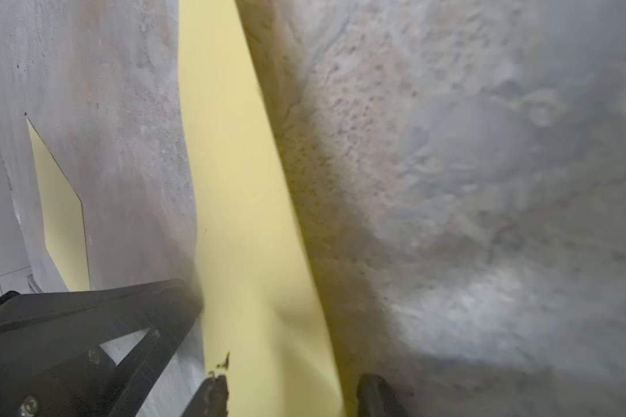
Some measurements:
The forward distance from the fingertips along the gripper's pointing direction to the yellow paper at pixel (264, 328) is 2.7 cm.
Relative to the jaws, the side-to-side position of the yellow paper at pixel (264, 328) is 0.9 cm left.
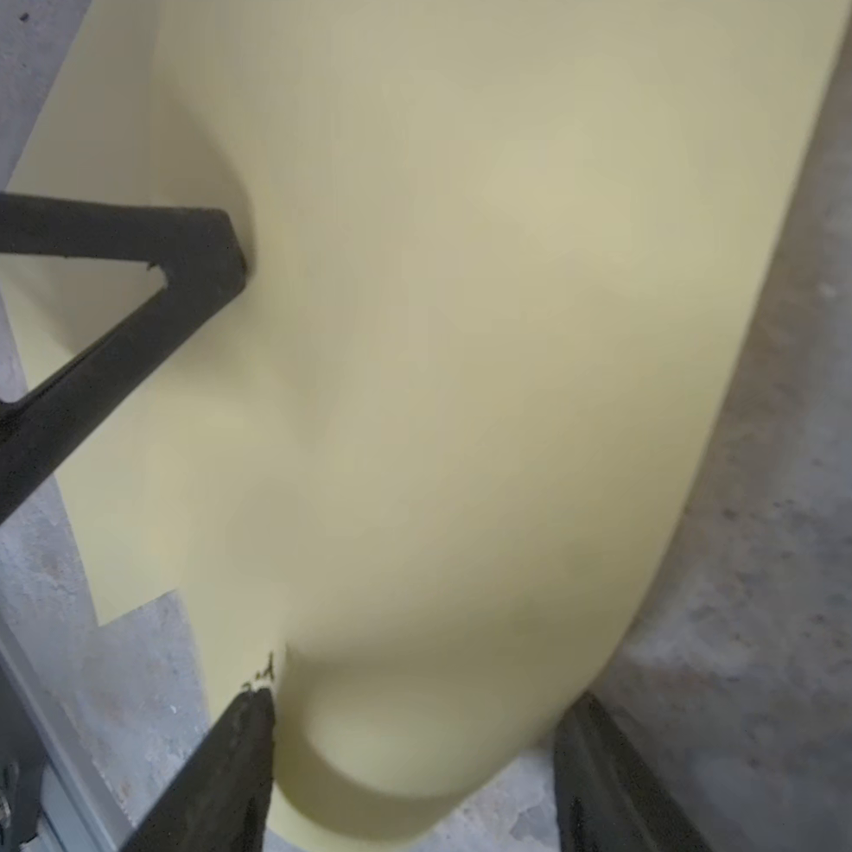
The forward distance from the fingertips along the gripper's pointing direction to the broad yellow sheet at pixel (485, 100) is 3.3 cm.
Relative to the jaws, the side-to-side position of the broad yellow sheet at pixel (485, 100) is 1.0 cm right.
